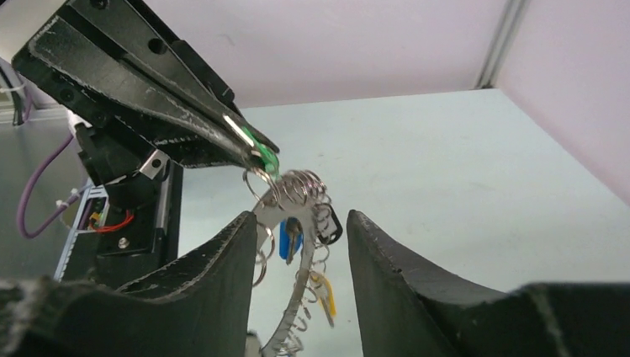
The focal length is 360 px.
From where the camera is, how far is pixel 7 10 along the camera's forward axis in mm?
163

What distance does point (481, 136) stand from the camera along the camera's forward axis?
0.71 metres

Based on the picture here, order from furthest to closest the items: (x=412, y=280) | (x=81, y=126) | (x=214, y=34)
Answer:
(x=214, y=34), (x=81, y=126), (x=412, y=280)

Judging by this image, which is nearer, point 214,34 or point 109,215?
point 109,215

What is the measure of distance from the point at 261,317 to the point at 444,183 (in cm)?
36.9

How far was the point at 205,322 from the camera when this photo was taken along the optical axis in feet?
0.22

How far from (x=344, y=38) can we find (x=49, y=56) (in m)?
0.67

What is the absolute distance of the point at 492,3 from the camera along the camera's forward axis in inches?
30.51

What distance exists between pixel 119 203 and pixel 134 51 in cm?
39.2

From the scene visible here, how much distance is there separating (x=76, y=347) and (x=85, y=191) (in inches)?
24.60

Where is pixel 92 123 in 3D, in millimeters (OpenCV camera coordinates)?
(-121, -30, 191)

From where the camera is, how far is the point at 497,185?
2.015 feet

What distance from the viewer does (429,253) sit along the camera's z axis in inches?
19.98

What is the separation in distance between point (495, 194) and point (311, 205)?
0.51 metres

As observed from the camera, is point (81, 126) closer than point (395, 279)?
No

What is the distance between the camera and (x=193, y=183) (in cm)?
58.4

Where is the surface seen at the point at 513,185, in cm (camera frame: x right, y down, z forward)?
(33.3, 1.2, 61.6)

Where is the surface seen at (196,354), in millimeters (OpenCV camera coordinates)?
(-21, 31, 64)

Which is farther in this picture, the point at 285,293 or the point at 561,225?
the point at 561,225

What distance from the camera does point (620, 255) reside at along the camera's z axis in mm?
521

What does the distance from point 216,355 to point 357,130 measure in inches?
25.69

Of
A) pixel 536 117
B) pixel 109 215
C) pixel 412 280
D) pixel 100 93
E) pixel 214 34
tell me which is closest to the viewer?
pixel 412 280

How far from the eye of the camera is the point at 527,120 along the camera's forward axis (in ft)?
2.48
